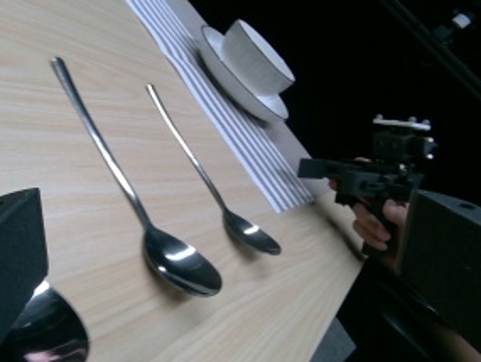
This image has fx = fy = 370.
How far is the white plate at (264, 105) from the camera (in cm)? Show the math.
True size ≈ 15.0 cm
Edge pixels: (201, 39), (276, 121)
Size in pixels = sqrt((276 - 201)^2 + (121 - 39)^2) = 111 px
Distance from the camera = focal length * true size / size in pixels = 370 * 15.0 / 111 = 50.0 cm
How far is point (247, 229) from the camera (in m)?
0.272
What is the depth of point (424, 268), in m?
0.077
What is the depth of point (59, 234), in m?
0.164
